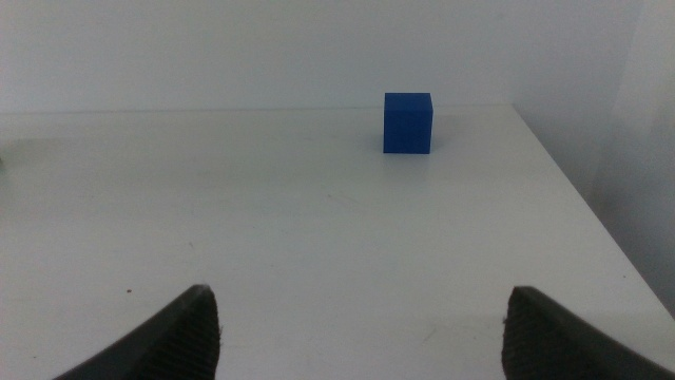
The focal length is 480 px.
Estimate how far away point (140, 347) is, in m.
0.085
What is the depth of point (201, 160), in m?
0.520
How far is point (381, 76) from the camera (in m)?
0.622
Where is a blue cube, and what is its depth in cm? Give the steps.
Location: (408, 122)
Edges: (408, 93), (408, 153)
Span in pixels = 153 - 93 = 60 px
Physical span ~ 6.8 cm
Distance = focal length * physical span / span in pixels = 480 * 6.8 / 60 = 54.4 cm
